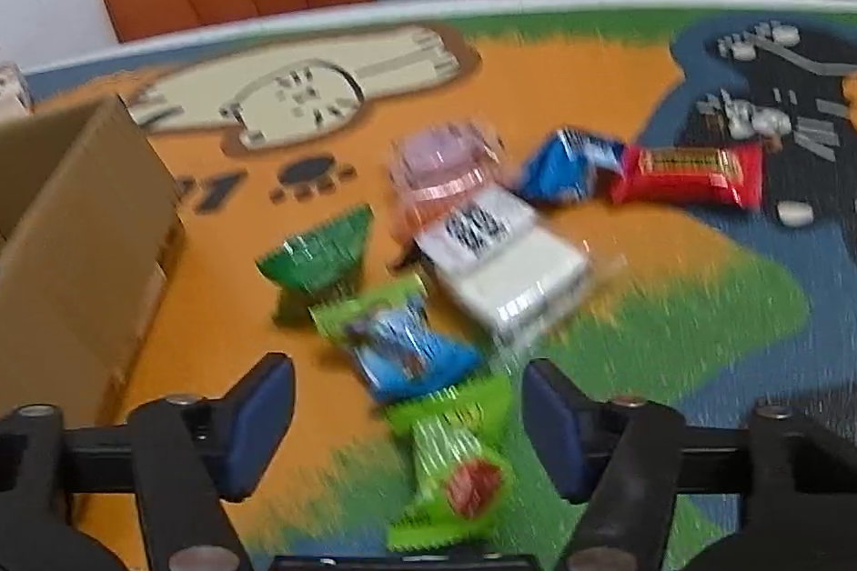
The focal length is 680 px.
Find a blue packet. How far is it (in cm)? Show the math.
Pixel: (559, 175)
Opposite edges: (563, 204), (577, 129)
Size in pixels = sqrt((577 - 563)^2 + (204 - 129)^2) = 76 px
Actual size ≈ 3.6 cm
Distance = focal length * actual size / size in pixels = 680 * 3.6 / 76 = 32.2 cm
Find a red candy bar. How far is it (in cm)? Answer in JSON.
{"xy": [656, 175], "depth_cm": 30.3}
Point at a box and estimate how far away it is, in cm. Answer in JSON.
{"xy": [69, 195], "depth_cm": 28.5}
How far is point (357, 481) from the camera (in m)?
0.242
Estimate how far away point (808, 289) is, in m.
0.246
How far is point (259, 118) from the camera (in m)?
0.488
